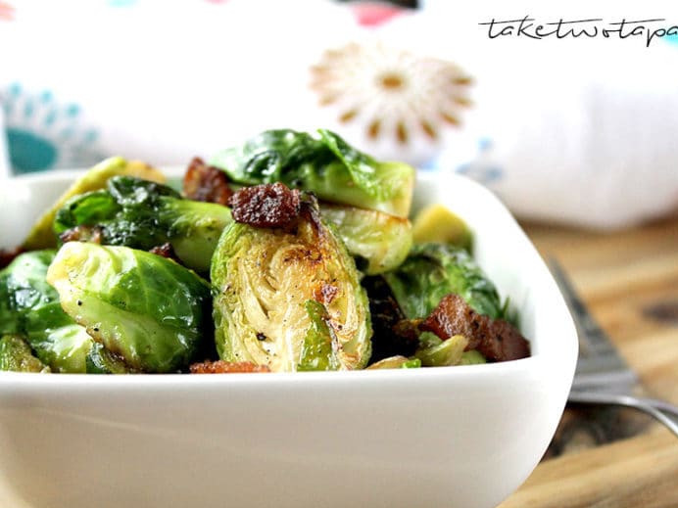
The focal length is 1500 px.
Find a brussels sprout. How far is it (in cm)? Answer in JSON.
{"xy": [319, 170], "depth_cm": 28.9}
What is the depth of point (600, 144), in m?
0.446
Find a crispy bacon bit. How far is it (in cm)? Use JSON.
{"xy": [476, 330], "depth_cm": 26.8}
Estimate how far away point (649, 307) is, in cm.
39.2
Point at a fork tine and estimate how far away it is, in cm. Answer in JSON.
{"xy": [592, 344], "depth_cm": 35.0}
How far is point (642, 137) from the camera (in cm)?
44.9
